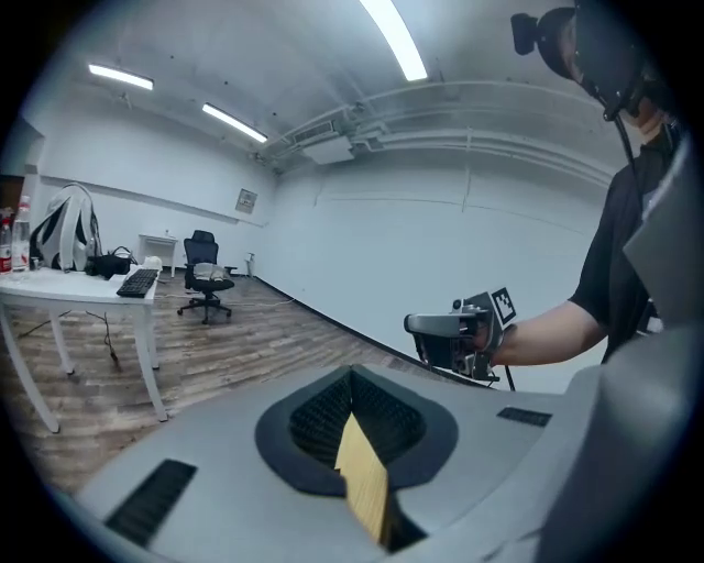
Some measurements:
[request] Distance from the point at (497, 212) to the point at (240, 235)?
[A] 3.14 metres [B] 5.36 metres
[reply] [B] 5.36 metres
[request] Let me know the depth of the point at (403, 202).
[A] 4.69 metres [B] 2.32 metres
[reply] [B] 2.32 metres
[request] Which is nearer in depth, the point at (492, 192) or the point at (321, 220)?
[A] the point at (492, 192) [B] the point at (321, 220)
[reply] [A] the point at (492, 192)
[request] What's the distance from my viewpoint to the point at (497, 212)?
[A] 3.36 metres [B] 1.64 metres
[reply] [B] 1.64 metres
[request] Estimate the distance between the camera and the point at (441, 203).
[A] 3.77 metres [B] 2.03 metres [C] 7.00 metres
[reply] [B] 2.03 metres
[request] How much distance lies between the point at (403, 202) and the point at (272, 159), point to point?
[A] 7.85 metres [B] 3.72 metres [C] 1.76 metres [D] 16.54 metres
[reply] [B] 3.72 metres
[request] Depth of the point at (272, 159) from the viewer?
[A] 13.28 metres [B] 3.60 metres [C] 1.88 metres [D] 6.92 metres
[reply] [B] 3.60 metres
